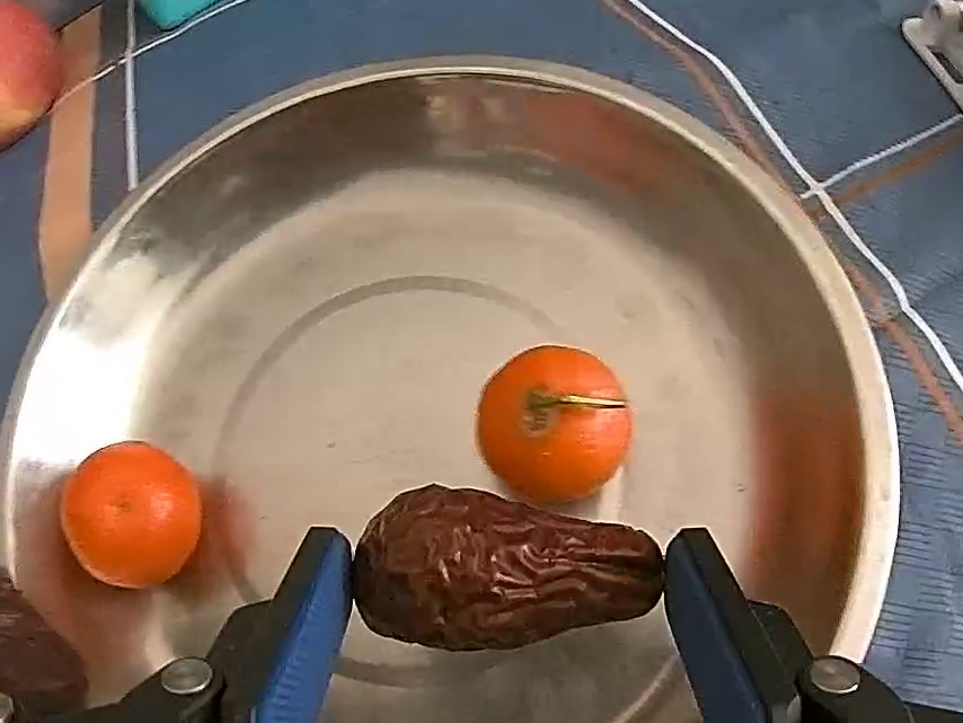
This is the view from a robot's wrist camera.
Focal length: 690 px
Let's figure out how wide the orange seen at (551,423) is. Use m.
0.035 meters
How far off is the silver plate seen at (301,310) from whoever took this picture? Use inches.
7.9 inches
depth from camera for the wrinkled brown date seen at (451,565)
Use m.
0.105 meters
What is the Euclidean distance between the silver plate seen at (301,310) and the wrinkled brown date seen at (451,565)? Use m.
0.119 meters
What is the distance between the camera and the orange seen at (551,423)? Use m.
0.147 meters
